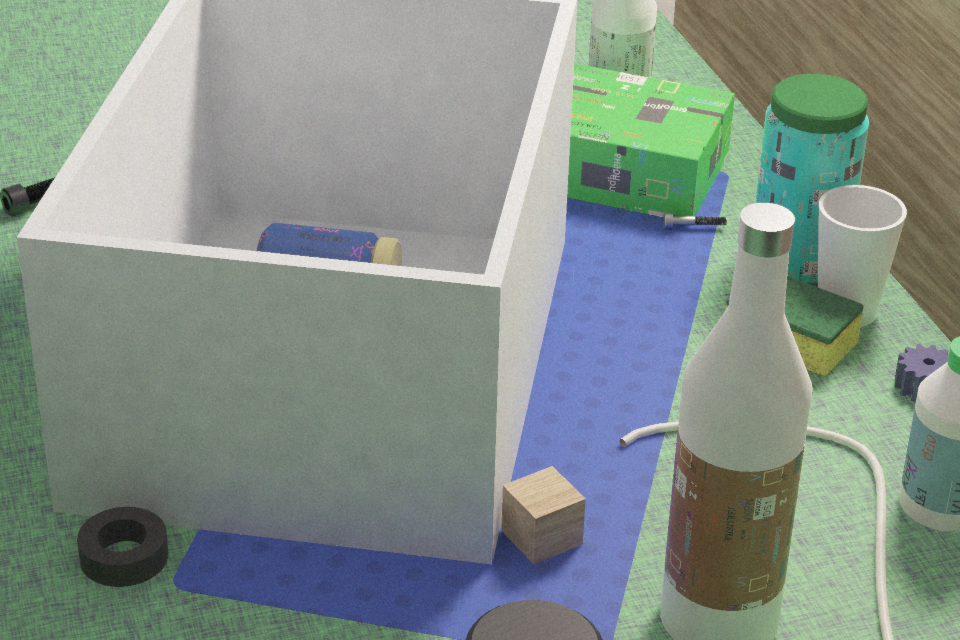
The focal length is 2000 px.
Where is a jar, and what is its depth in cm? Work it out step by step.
Location: (810, 155)
Endpoints: (794, 278), (823, 74)
Span in pixels = sqrt((823 - 794)^2 + (278 - 74)^2) = 206 px
Real span ≈ 16.2 cm
Depth = focal length * real span / span in pixels = 2000 * 16.2 / 206 = 157.3 cm
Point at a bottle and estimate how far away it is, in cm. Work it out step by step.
Location: (739, 452)
Endpoints: (679, 417), (806, 429)
Span in pixels = sqrt((806 - 679)^2 + (429 - 417)^2) = 128 px
Real span ≈ 7.4 cm
Depth = focal length * real span / span in pixels = 2000 * 7.4 / 128 = 115.6 cm
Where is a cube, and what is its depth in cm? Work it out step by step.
Location: (543, 514)
Endpoints: (527, 476), (559, 553)
Span in pixels = sqrt((559 - 527)^2 + (553 - 476)^2) = 83 px
Real span ≈ 5.5 cm
Depth = focal length * real span / span in pixels = 2000 * 5.5 / 83 = 132.5 cm
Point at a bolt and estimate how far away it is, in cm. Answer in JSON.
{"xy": [691, 220], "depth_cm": 165.7}
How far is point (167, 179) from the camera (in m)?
1.503
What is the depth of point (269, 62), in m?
1.578
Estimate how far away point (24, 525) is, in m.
1.342
